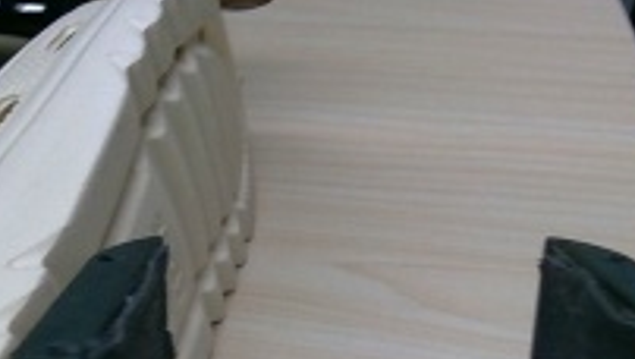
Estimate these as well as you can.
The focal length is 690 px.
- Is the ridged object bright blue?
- No, it's off-white.
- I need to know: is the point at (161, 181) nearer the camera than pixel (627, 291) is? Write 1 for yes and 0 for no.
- 0
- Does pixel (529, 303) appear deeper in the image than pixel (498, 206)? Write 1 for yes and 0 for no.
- 0
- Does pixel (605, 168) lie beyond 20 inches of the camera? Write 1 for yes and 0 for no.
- 0
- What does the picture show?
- A gripper's two dark fingers are over a light wood-grain surface, with a ridged off-white object on the left.
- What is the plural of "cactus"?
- Cacti or cactuses.
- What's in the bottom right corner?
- A dark gripper finger.
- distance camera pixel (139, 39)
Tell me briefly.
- Pixel (139, 39) sits about 7.3 inches away.
